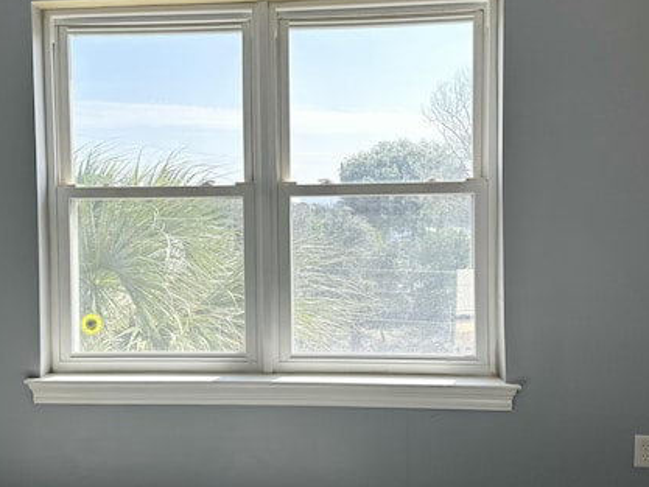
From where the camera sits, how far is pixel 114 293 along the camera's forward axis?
2.75m

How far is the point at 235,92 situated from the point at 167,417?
4.41 feet

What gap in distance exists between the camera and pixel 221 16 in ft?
8.73

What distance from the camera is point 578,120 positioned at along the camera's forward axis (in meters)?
2.54

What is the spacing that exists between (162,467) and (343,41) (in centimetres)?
186

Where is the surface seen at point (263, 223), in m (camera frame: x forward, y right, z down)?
(2.69, -0.25, -0.08)

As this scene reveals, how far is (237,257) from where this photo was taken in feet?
8.93

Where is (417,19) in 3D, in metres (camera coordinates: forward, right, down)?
(2.64, 0.37, -0.89)

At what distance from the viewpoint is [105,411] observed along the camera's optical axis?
2.66m

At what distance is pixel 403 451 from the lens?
8.62 ft

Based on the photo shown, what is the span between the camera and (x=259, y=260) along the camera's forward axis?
2.70 m

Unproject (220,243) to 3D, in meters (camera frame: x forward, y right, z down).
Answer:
(2.72, -0.43, 0.00)

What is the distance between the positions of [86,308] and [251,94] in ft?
3.72

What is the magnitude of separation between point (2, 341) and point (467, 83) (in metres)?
2.15

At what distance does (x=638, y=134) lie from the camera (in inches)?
99.9

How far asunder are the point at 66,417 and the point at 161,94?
1379 millimetres

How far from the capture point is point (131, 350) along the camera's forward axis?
2.76 metres

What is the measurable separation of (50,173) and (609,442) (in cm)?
244
